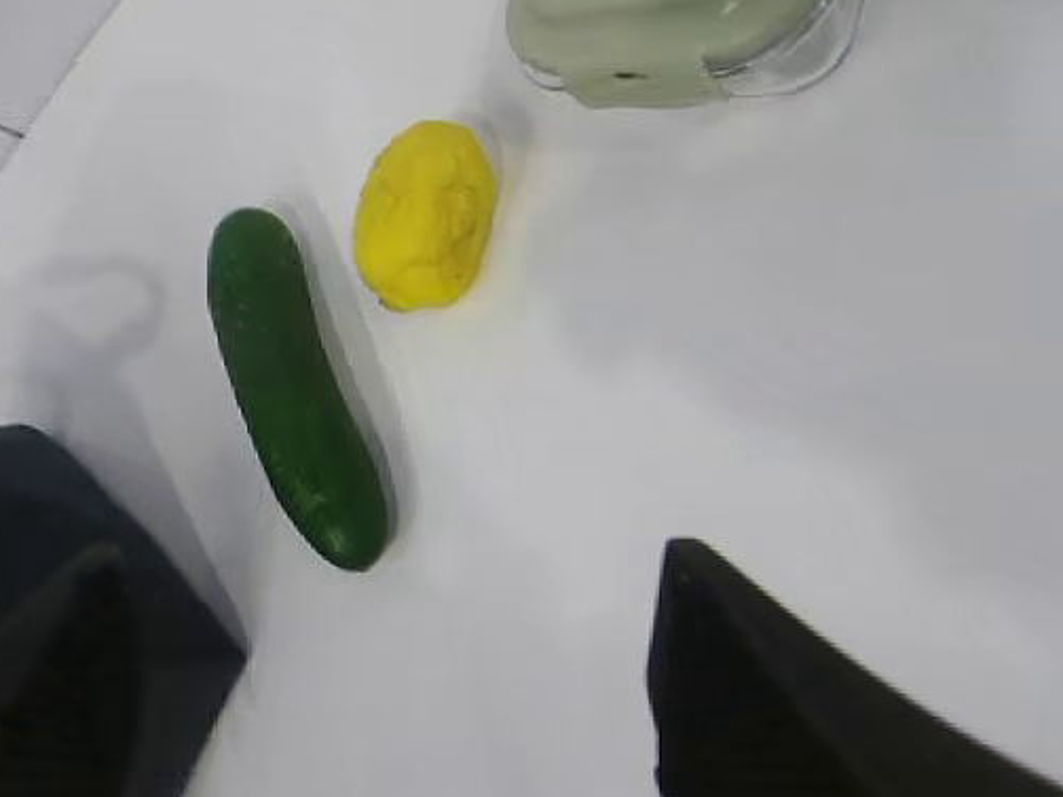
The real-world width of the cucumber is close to 38 mm.
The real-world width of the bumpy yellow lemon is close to 47 mm.
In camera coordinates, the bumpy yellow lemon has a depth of 354 mm.
